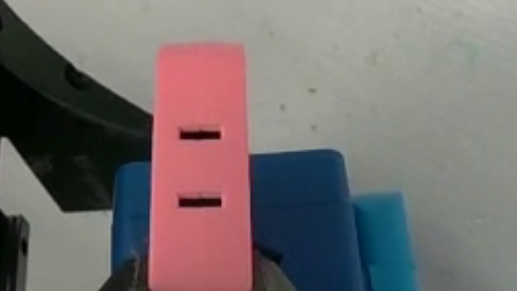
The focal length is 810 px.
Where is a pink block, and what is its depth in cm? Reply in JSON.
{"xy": [200, 263], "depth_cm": 12.8}
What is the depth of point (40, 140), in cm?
23.1
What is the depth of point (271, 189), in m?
0.213
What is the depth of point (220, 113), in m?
0.137
